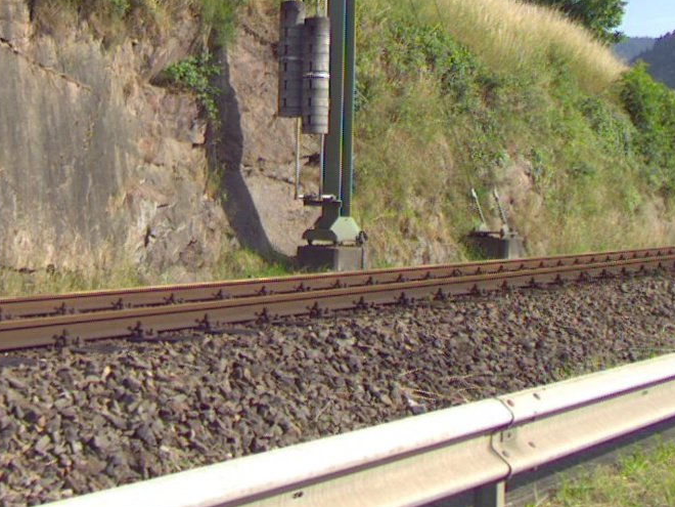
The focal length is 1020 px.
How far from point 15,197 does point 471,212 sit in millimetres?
10662

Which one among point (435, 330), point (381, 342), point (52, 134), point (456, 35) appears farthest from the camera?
point (456, 35)

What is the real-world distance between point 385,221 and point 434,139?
2.37 metres

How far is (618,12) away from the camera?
181 feet

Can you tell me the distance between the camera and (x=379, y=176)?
17.2 m

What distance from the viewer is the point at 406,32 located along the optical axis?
20.2m

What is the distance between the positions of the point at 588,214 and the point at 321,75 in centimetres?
1083

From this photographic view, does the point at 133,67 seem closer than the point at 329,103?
Yes

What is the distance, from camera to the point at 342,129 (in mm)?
14936

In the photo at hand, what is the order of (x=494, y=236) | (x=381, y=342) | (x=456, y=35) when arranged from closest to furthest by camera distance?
1. (x=381, y=342)
2. (x=494, y=236)
3. (x=456, y=35)

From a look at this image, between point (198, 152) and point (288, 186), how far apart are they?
7.13ft

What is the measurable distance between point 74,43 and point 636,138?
20.9 metres

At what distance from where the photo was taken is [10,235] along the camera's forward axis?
35.2ft

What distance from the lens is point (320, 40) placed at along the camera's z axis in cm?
1420

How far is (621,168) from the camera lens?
2818cm

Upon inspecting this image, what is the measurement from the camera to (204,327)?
265 inches

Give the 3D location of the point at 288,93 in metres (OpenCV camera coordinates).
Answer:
(-0.68, -2.15, 14.45)

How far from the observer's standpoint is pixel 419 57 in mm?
19887

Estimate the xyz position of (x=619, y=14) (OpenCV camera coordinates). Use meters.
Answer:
(13.52, -11.46, 54.95)

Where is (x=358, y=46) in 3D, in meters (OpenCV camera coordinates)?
(0.34, -3.50, 18.32)

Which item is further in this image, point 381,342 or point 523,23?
point 523,23

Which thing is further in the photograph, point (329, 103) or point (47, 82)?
point (329, 103)

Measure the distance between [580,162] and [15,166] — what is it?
15654mm
